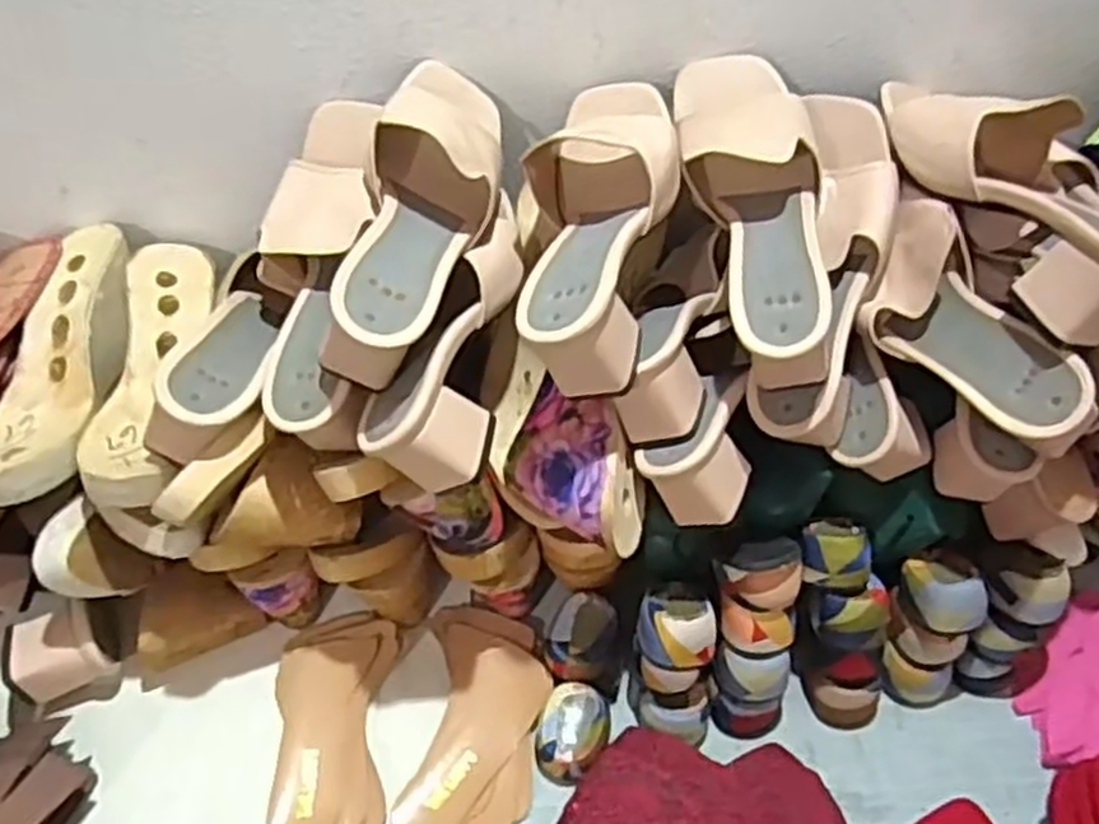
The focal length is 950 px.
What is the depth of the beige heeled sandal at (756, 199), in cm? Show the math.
Endpoints: (731, 54), (801, 385)
True size ≈ 21.9 cm
Size in the image = √((801 − 731)² + (385 − 54)²) = 338 px
Depth = focal length × true size ÷ size in the image = 950 × 21.9 ÷ 338 = 61.6 cm
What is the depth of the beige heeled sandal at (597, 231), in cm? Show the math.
Endpoints: (607, 85), (591, 396)
True size ≈ 19.8 cm
Size in the image = √((607 − 591)² + (396 − 85)²) = 311 px
Depth = focal length × true size ÷ size in the image = 950 × 19.8 ÷ 311 = 60.5 cm
